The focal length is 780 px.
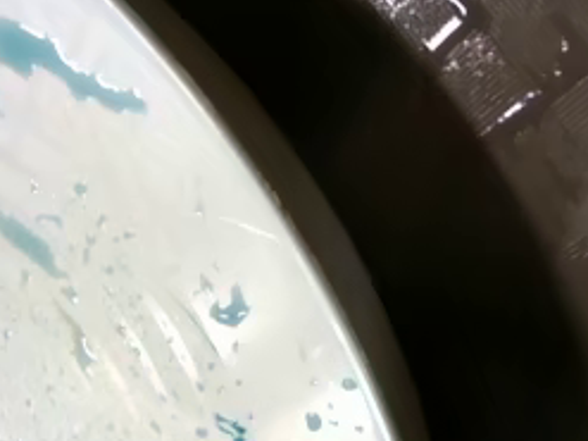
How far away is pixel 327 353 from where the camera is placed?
0.096 m

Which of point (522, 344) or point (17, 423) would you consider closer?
point (522, 344)

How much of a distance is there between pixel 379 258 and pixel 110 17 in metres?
0.043

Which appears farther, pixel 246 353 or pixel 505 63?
pixel 246 353

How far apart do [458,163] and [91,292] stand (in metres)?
0.059

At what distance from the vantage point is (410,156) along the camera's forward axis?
85 millimetres

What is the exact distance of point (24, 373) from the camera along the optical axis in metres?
0.131

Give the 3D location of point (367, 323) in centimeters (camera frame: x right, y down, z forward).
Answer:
(0.9, 1.2, 8.8)

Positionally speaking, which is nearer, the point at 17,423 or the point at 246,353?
the point at 246,353

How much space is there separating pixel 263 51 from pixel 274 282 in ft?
0.090

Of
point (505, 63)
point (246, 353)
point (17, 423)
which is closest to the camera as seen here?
point (505, 63)

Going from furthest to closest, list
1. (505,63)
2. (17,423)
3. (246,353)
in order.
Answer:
(17,423) > (246,353) > (505,63)

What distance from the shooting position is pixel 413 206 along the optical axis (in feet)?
0.283

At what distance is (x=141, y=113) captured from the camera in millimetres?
99

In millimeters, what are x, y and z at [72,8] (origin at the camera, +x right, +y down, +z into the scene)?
(-26, -25, 100)

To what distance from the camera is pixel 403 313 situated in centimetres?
9.1

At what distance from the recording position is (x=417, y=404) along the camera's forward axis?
0.091m

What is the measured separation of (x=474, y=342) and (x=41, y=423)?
0.078 m

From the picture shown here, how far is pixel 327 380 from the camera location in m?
0.097

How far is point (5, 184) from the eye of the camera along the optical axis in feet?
0.386

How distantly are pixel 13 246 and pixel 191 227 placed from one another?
0.112 ft

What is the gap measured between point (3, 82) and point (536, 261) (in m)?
0.074

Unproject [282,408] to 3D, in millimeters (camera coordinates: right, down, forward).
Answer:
(-1, 25, 103)
